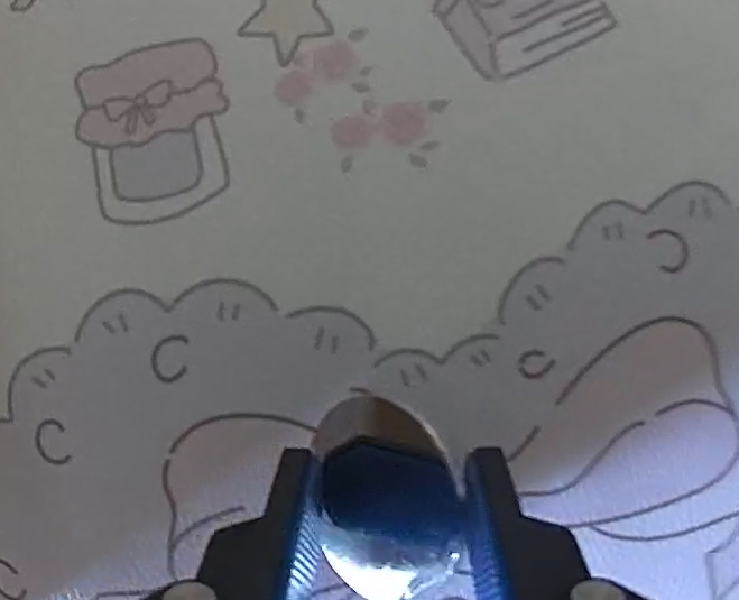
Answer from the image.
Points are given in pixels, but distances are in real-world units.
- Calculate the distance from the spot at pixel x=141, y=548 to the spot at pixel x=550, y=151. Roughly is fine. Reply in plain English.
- The estimated distance from the spot at pixel x=550, y=151 to the spot at pixel x=141, y=548 is 5 in.
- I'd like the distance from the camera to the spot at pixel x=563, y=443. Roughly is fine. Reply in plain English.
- The camera is separated from the spot at pixel x=563, y=443 by 5 in.
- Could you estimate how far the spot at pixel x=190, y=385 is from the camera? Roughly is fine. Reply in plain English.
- In this image, the depth of the spot at pixel x=190, y=385 is roughly 5 in.
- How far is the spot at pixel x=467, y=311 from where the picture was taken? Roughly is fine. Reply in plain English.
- The distance between the lens and the spot at pixel x=467, y=311 is 5 in.
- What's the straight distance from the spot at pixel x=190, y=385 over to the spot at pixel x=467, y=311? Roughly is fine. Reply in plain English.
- The 3D distance between the spot at pixel x=190, y=385 and the spot at pixel x=467, y=311 comes to 2 in.
